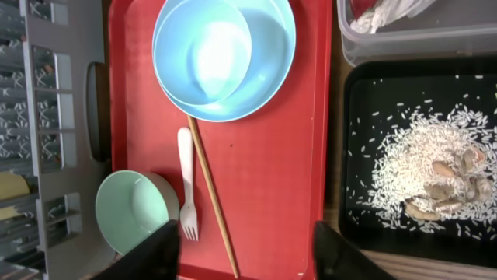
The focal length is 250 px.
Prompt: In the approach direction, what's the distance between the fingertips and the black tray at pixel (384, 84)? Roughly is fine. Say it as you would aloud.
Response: Twenty centimetres

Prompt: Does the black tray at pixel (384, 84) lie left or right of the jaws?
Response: Right

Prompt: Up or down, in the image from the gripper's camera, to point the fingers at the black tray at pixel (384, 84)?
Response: Up

